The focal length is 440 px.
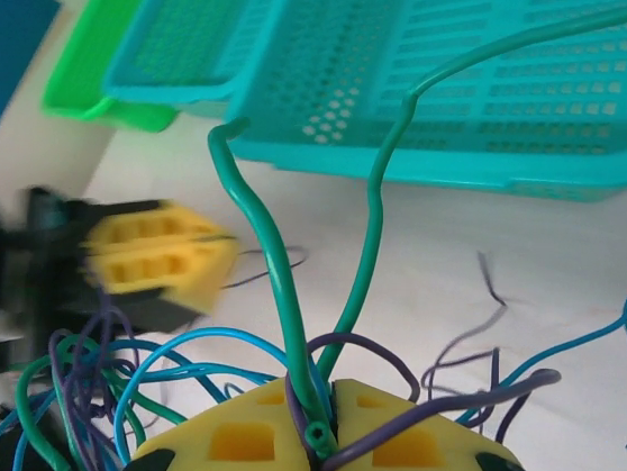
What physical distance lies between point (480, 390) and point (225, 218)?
11.58 inches

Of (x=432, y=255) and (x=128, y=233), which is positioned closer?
(x=128, y=233)

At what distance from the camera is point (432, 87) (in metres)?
0.344

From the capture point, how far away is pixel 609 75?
26.7cm

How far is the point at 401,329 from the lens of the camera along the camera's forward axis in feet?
0.967

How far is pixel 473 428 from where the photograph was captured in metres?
0.246

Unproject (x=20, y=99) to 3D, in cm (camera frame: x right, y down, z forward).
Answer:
(-43.2, -20.0, 65.3)

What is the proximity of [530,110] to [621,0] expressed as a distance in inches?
3.36

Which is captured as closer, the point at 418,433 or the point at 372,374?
the point at 418,433

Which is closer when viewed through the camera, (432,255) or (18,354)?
(18,354)

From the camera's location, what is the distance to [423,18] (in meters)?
0.375

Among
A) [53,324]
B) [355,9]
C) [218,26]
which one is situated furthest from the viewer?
[218,26]

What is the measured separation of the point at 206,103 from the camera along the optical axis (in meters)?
0.420

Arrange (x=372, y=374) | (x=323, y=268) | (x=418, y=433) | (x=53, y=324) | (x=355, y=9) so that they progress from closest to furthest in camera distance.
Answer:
(x=418, y=433) → (x=53, y=324) → (x=372, y=374) → (x=323, y=268) → (x=355, y=9)

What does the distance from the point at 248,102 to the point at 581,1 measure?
235 millimetres

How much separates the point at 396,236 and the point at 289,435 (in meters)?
0.265

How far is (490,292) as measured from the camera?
26.9 cm

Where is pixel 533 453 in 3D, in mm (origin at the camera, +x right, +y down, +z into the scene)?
(115, 114, 226)

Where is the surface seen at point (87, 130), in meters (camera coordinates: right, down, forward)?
(-0.371, -0.171, 0.726)

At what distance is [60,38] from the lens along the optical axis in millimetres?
673

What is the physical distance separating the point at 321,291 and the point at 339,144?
118 millimetres

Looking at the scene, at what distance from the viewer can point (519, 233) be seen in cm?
27.1

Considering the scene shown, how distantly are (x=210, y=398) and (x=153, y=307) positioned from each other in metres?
0.212
